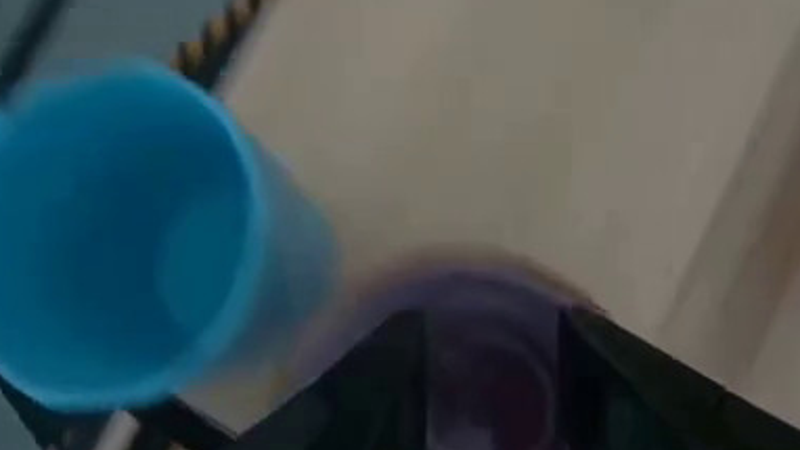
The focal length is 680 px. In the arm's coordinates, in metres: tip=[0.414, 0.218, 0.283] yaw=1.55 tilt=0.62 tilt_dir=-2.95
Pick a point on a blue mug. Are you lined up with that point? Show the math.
Blue mug: at (103, 239)
Going straight down, the gripper lands at: (530, 374)
Error right in the image ≈ -0.129 m
Error up in the image ≈ 0.039 m
Image right, in the arm's axes = (cos(yaw), sin(yaw)) = (cos(1.55), sin(1.55)) = (0.021, 1.000)
Image up, in the arm's axes = (-sin(yaw), cos(yaw)) = (-1.000, 0.021)
Move = error right × image right + error up × image up = -0.129 × (0.021, 1.000) + 0.039 × (-1.000, 0.021) = (-0.042, -0.128) m
New position = tip + move = (0.414, 0.218) + (-0.042, -0.128) = (0.372, 0.090) m
Length of the move = √((-0.042)² + (-0.128)²) = 0.135 m
Lined up (within 0.02 m)? 0.135 ≥ 0.02, so no
